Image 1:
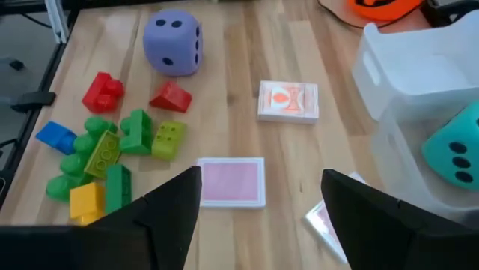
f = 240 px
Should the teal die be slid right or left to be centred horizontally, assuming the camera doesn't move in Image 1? Left.
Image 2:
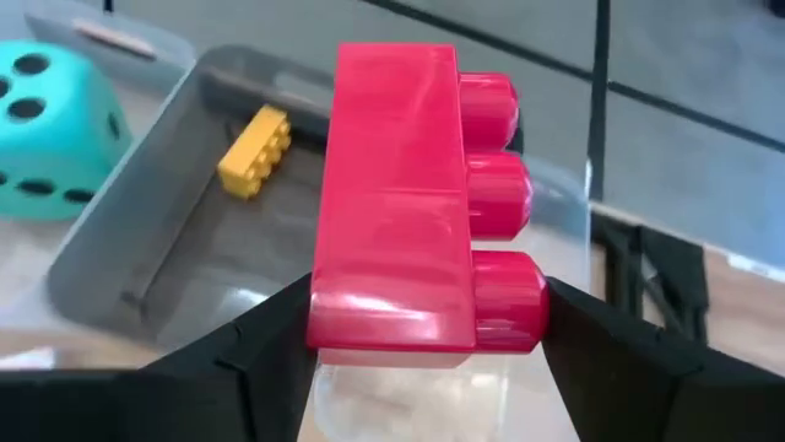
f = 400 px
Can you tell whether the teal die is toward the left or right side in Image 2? Left.
